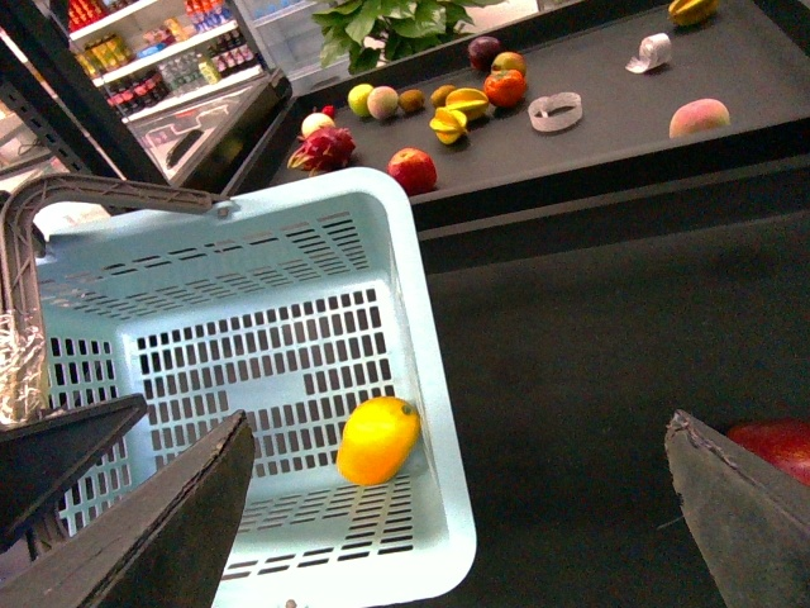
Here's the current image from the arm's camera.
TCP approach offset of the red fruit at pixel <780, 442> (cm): 22.7
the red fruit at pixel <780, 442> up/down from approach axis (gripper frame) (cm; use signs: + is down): 23.1
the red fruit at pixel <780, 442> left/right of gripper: right
